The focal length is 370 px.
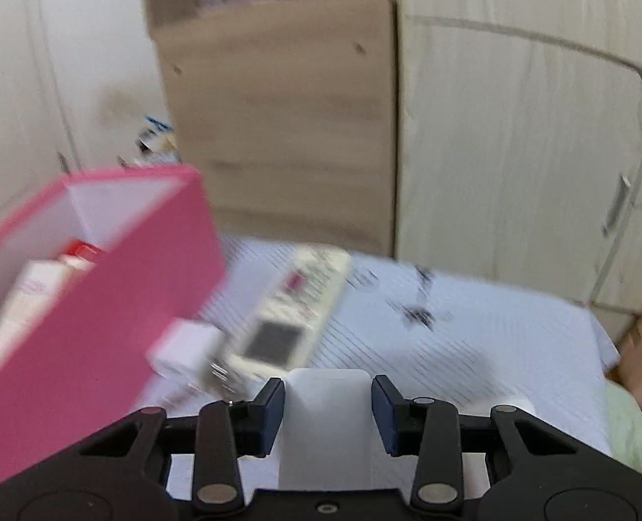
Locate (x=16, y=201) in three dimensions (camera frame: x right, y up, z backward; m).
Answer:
(-1.155, 0.267, -1.068)

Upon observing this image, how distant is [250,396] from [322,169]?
48.7 cm

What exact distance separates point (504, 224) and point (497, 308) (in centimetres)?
33.0

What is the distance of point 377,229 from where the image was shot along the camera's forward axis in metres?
0.684

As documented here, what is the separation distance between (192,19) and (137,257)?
558 mm

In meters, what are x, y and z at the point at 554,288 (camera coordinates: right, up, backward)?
(0.424, -0.040, -0.585)

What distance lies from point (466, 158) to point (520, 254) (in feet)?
0.637

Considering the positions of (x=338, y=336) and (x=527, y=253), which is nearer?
(x=338, y=336)

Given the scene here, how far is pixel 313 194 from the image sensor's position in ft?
2.263

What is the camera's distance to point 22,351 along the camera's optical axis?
0.140m

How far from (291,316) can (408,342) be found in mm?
88

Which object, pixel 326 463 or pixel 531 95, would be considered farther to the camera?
pixel 531 95

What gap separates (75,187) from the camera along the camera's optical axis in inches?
13.53

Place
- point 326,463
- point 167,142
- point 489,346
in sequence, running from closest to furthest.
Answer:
point 326,463
point 489,346
point 167,142

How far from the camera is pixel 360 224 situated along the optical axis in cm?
69.0

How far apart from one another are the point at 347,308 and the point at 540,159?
1.312ft

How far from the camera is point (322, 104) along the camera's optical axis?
576mm

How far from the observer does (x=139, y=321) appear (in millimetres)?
230

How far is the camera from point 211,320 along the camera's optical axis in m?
0.299

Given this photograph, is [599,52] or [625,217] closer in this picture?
[599,52]

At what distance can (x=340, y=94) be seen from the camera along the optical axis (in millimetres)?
555

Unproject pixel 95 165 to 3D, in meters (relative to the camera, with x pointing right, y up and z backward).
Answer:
(-0.969, 0.438, -1.377)

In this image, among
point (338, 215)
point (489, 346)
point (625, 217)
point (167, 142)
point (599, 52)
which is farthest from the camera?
point (167, 142)
